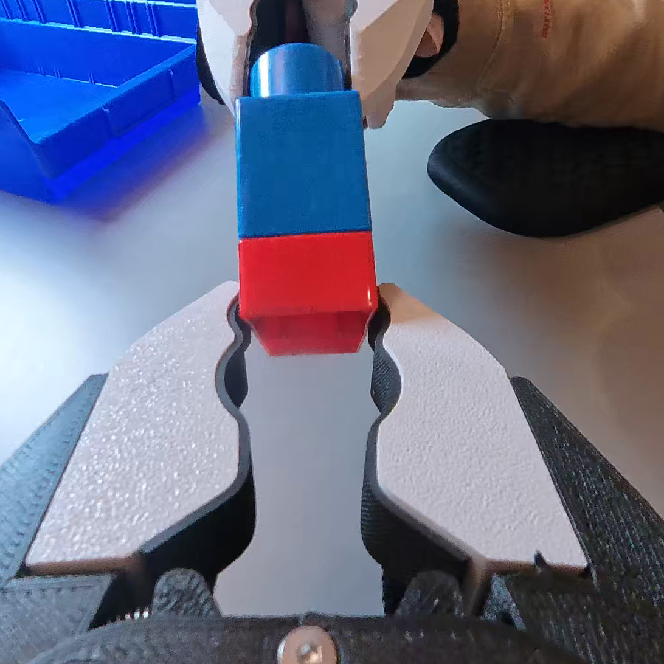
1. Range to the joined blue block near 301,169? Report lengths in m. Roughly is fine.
0.12 metres
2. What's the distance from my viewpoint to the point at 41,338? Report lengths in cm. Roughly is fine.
25 centimetres
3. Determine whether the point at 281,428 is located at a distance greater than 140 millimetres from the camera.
Yes
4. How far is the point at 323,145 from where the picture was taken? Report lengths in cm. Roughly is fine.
12 centimetres
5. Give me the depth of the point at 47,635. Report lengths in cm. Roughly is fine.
5 centimetres
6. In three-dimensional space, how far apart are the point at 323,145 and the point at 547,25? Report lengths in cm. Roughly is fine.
26 centimetres
